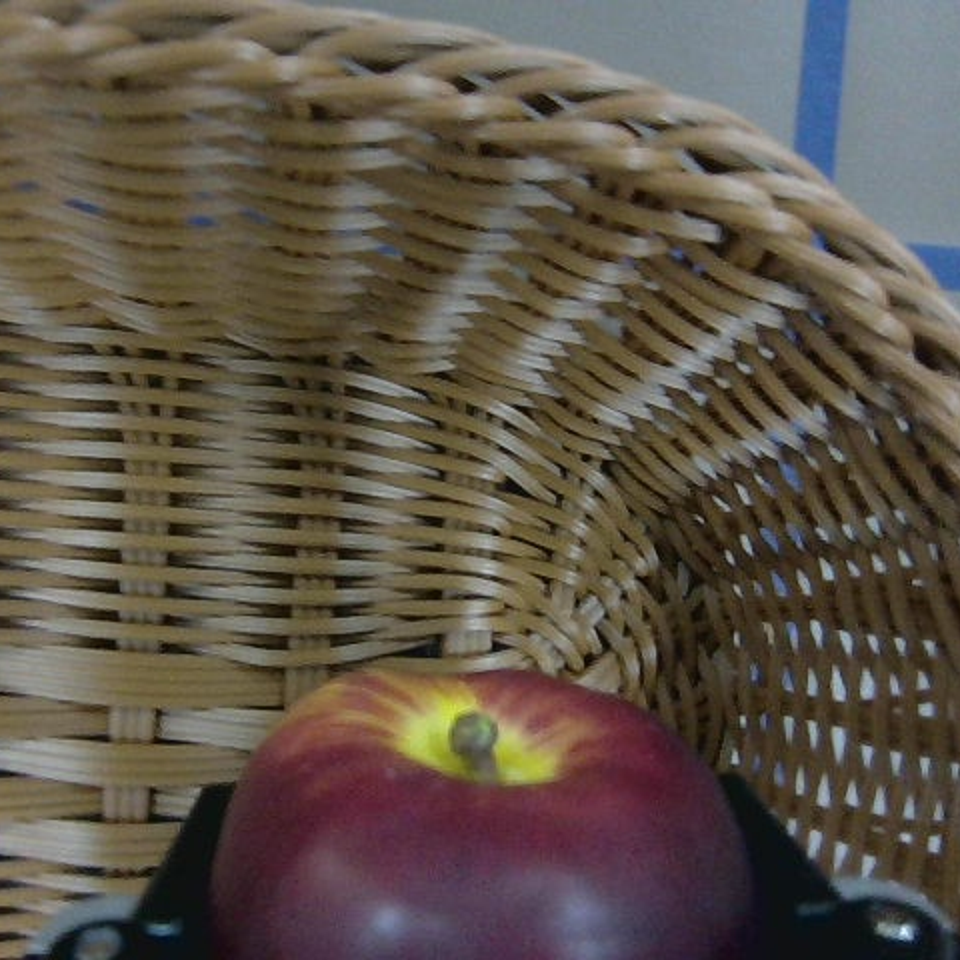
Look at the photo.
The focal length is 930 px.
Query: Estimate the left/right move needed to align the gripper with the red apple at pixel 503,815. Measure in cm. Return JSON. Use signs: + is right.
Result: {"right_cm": 0.3}
